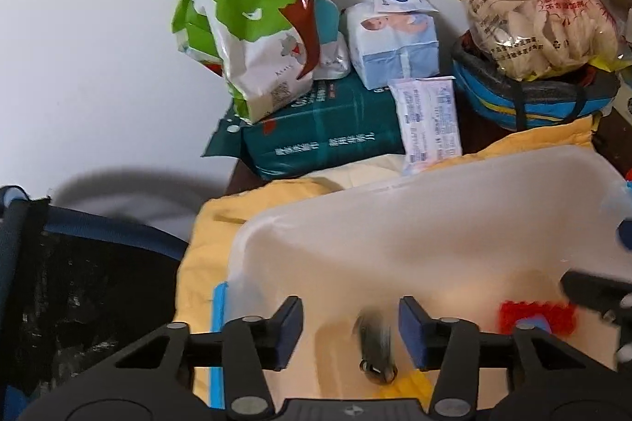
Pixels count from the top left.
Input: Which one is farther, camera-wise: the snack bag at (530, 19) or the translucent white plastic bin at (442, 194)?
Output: The snack bag
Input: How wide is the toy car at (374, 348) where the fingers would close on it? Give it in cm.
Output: 2.6 centimetres
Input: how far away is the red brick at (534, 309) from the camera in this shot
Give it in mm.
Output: 246 millimetres
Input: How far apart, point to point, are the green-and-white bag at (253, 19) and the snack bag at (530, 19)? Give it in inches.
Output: 13.3 inches
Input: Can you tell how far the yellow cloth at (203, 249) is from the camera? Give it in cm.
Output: 39.4 centimetres
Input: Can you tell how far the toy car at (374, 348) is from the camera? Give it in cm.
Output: 27.7 centimetres
